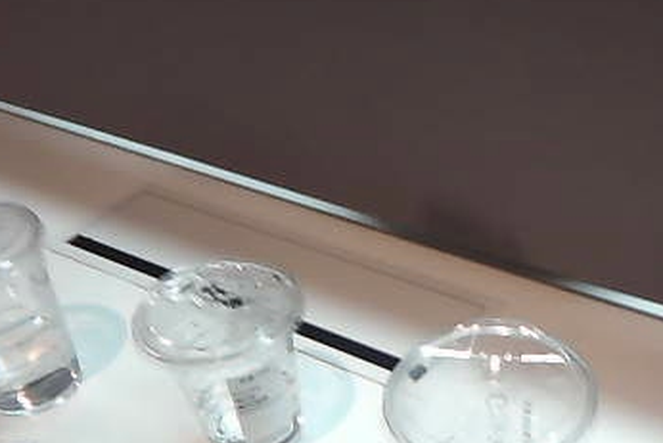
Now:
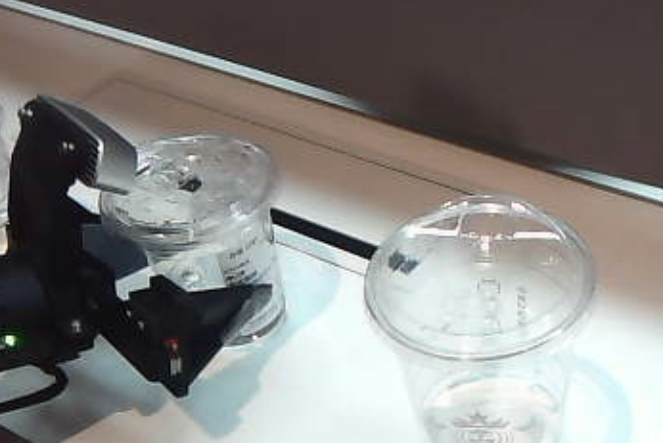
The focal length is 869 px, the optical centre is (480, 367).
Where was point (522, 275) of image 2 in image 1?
[529, 393]
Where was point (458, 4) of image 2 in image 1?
[468, 137]
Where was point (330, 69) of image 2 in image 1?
[347, 189]
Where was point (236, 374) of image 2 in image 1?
out of view
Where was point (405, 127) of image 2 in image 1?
[416, 242]
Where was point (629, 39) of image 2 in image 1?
[625, 171]
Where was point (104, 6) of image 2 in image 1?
[137, 128]
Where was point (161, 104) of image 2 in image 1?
[188, 218]
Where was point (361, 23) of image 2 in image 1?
[378, 150]
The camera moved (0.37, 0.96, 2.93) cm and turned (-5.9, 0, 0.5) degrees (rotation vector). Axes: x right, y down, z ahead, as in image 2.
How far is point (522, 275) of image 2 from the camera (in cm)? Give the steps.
Same point in image 1: (529, 393)
Lens distortion: small
With the camera's turn undone = (529, 393) rotated by (5.9, 0, -0.5) degrees = (529, 303)
Disparity in y = 303 - 275 = 28 px
Pixels from centre = 303 - 367 = -64 px
Depth = (focal length * move down - pixels from centre * move ahead) / disparity = (869 * 0.96 - (-64) * 2.93) / 28 = (834.24 - (-187.52)) / 28 = 1021.76 / 28 = 36.5 cm
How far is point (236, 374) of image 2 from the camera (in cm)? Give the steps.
Same point in image 1: out of view, so can't triangulate
Depth ≈ 52.6 cm
